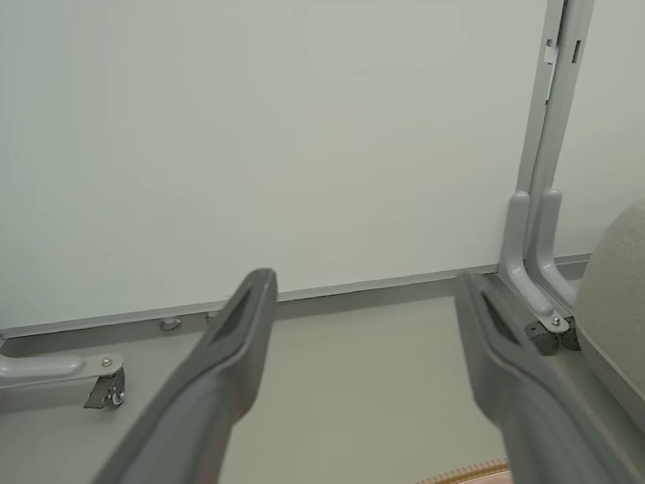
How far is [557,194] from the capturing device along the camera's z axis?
2.744 ft

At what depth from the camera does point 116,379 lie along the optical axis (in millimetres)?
724

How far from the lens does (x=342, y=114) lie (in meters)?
0.714

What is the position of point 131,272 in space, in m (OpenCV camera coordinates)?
(-0.324, 0.051, 0.785)

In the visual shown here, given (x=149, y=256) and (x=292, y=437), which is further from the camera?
(x=149, y=256)

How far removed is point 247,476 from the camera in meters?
0.617

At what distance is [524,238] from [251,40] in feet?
2.026

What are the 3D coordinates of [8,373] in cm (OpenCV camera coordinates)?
(-46.9, 19.7, 68.2)

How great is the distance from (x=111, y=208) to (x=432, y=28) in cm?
56.5

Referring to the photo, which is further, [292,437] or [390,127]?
[390,127]

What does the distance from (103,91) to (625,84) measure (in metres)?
0.851

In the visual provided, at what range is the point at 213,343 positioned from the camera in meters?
0.087

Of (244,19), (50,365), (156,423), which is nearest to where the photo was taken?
(156,423)

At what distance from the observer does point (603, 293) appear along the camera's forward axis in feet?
2.011

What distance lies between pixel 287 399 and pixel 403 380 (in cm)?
19.6

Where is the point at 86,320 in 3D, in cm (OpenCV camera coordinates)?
(-41.8, 14.0, 81.6)

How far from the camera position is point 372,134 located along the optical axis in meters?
0.738

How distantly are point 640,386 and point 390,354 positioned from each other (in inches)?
15.32

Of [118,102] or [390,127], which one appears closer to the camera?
[118,102]

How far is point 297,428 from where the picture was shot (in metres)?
0.681

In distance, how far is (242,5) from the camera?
0.622 meters

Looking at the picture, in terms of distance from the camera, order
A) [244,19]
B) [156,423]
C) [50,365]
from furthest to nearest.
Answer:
[50,365] → [244,19] → [156,423]

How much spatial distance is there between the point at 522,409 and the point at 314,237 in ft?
2.438
